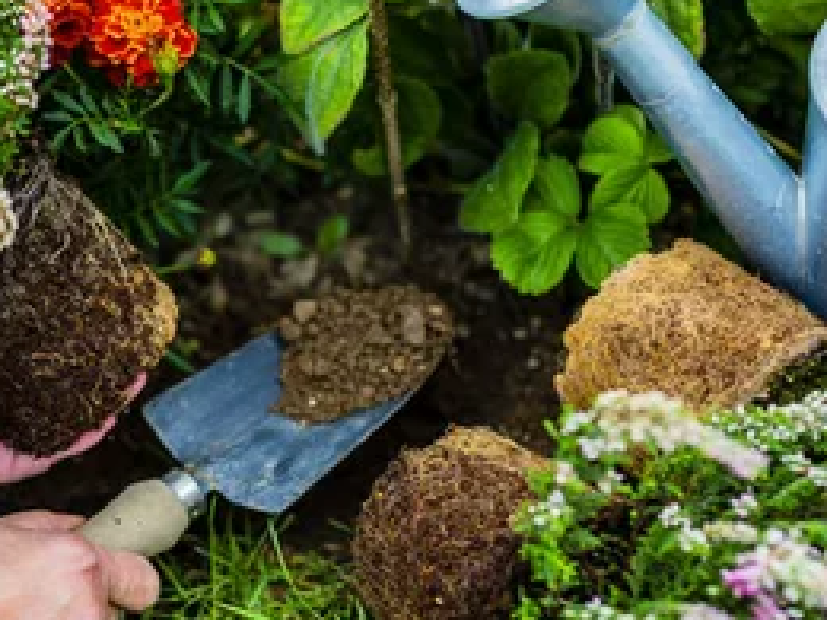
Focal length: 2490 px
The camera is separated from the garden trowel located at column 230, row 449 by 48.6 inches.
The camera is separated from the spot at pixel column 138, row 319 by 46.4 inches.
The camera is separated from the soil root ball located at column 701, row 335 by 43.8 inches.
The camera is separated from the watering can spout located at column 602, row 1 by 41.6 inches.
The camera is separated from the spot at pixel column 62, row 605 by 44.8 inches.
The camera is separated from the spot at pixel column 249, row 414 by 49.2 inches.
